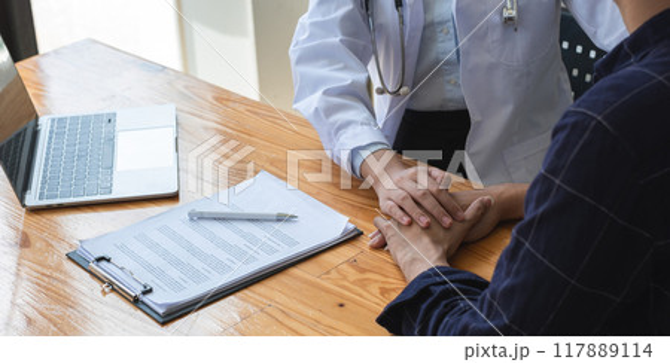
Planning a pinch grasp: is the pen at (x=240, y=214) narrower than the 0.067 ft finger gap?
yes

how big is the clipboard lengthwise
around 1.0 ft

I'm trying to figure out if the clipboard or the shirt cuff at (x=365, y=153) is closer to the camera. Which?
the clipboard

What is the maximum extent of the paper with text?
around 1.1 ft

